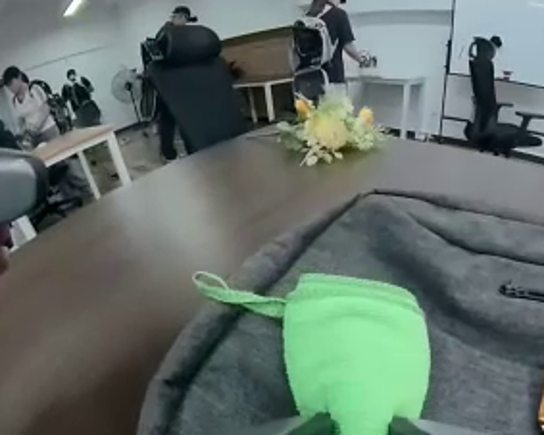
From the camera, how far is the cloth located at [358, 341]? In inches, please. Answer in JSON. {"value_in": 3.8}
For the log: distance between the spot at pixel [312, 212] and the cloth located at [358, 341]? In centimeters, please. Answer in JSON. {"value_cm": 26.8}
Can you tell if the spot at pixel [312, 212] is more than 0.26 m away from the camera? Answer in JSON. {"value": true}
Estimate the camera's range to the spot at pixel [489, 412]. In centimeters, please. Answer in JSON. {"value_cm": 9.2}
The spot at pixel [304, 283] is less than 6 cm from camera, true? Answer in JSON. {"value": false}
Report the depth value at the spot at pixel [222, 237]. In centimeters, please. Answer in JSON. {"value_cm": 34.3}
